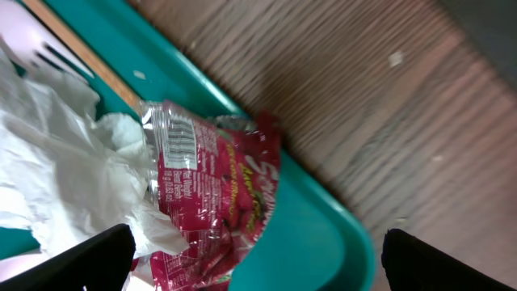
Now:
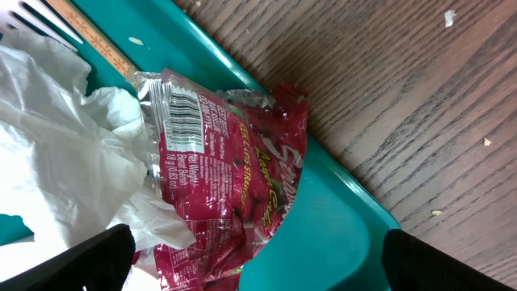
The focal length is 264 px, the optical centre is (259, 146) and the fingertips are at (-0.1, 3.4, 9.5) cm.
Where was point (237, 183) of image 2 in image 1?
[225, 196]
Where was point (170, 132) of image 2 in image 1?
[168, 151]
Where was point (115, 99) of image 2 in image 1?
[120, 123]
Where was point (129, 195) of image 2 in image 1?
[131, 206]
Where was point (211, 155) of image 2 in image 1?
[203, 171]
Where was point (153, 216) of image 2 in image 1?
[152, 225]
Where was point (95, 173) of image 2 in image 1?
[102, 187]
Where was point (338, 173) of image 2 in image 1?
[313, 186]
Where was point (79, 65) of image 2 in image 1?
[90, 96]
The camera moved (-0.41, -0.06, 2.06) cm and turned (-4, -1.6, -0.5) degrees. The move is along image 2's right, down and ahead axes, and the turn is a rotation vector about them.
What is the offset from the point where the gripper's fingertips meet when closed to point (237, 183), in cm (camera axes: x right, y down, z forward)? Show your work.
Same point in image 1: (225, 196)
Lens distortion: small
Corrected for the turn = (225, 196) rotated by (4, 1.6, 0.5) degrees = (232, 177)
Shift in y = 177 − 183 = -6 px, too small to triangulate
Estimated depth ≈ 10.5 cm
Right of the camera = (x − centre x) × depth / focal length = (237 − 259) × 10.5 / 264 = -0.9 cm
Down from the camera = (y − centre y) × depth / focal length = (183 − 146) × 10.5 / 264 = 1.5 cm
From the fingertips = (right, down, depth) − fingertips = (-0.9, 1.5, 10.5) − (-0.1, 3.4, 9.5) = (-0.8, -1.9, 1.0) cm
Between the fingers? no
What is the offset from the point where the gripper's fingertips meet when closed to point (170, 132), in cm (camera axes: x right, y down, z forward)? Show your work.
Same point in image 1: (168, 151)
Lens distortion: small
Corrected for the turn = (168, 151) rotated by (4, 1.6, 0.5) degrees = (176, 132)
Shift in x = 176 − 170 = 6 px, too small to triangulate
Estimated depth ≈ 9.6 cm
Right of the camera = (x − centre x) × depth / focal length = (170 − 259) × 9.6 / 264 = -3.2 cm
Down from the camera = (y − centre y) × depth / focal length = (132 − 146) × 9.6 / 264 = -0.5 cm
From the fingertips = (right, down, depth) − fingertips = (-3.2, -0.5, 9.6) − (-0.1, 3.4, 9.5) = (-3.1, -3.9, 0.1) cm
Between the fingers? no
